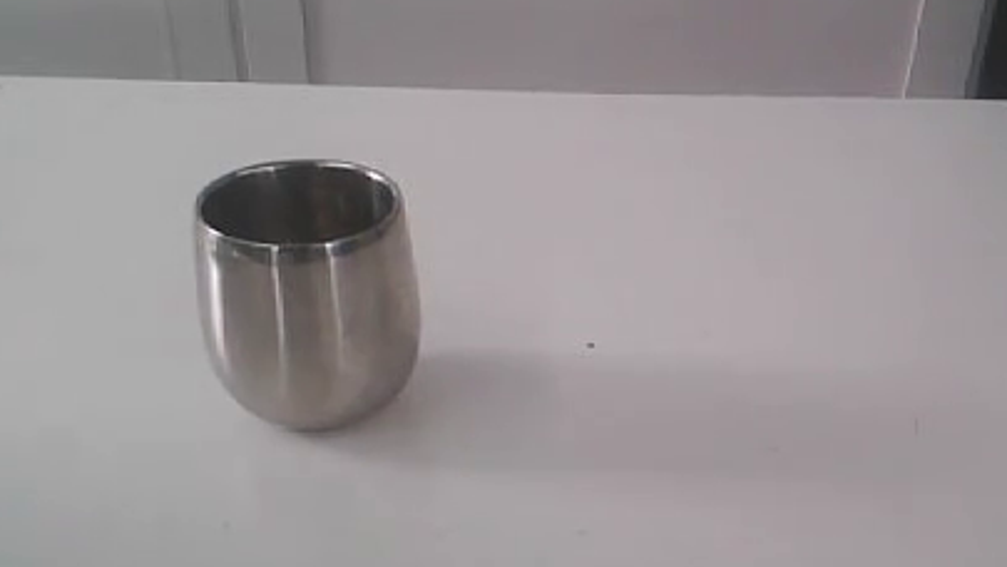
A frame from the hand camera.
How far away does the small steel cup @ column 287, row 304 sit from the point where this was shot in centimeters? Tell me briefly. Measured from the camera, the small steel cup @ column 287, row 304 is 39.4 cm away.
width of the small steel cup @ column 287, row 304 in centimeters? Tell me briefly. The width across the small steel cup @ column 287, row 304 works out to 7.2 cm.
